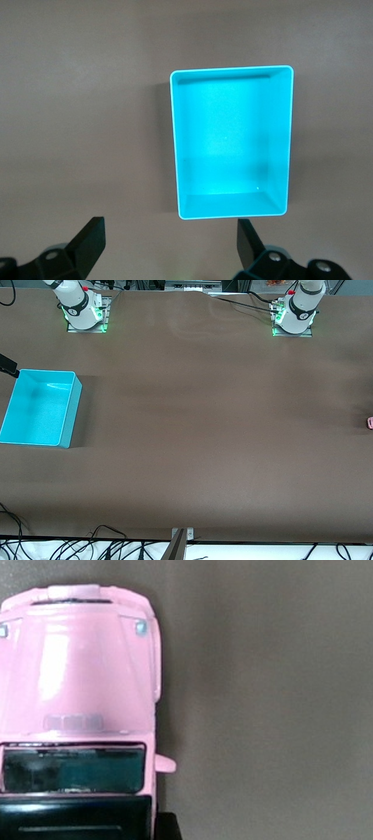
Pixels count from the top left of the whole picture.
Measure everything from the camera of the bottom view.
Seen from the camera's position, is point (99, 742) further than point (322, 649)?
No

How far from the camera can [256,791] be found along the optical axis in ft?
0.59

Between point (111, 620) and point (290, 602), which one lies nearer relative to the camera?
point (111, 620)

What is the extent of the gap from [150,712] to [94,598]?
3.6 centimetres

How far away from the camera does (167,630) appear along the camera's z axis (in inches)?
6.11

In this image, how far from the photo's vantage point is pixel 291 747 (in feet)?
0.58

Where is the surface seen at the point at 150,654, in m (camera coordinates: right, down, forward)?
(-0.010, -0.013, 0.134)

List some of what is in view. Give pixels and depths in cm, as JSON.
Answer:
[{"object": "pink hood", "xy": [74, 669], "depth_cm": 12.3}]

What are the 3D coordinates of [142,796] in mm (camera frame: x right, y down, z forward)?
(-11, 24, 123)

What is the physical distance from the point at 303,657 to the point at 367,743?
0.132 feet

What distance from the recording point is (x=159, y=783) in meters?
0.17

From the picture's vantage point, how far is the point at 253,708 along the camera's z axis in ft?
0.55

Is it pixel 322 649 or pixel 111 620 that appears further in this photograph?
pixel 322 649

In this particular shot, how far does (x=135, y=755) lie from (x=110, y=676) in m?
0.02

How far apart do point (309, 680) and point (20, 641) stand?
9.7 cm

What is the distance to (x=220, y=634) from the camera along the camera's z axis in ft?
0.52

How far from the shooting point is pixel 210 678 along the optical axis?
6.41 inches

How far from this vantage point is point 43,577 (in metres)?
0.14
